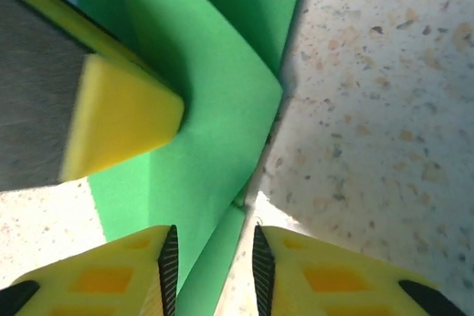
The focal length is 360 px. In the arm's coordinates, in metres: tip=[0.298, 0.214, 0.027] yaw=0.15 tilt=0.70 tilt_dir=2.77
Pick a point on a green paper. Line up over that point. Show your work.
Green paper: pixel (217, 53)
Going straight down, the gripper lands at: (254, 216)
Gap right in the picture ≈ -0.009 m
Gap up in the picture ≈ 0.050 m
Picture right, in the arm's axes = (cos(yaw), sin(yaw)) = (cos(0.15), sin(0.15)) = (0.989, 0.149)
Picture up, in the arm's axes = (-sin(yaw), cos(yaw)) = (-0.149, 0.989)
Move = gap right * picture right + gap up * picture up = -0.009 * (0.989, 0.149) + 0.050 * (-0.149, 0.989) = (-0.016, 0.048) m
New position = tip + move = (0.298, 0.214) + (-0.016, 0.048) = (0.282, 0.262) m
Distance to move = sqrt((-0.016)^2 + 0.048^2) = 0.051 m
Lined up to begin with (within 0.02 m)? 0.051 >= 0.02, so no
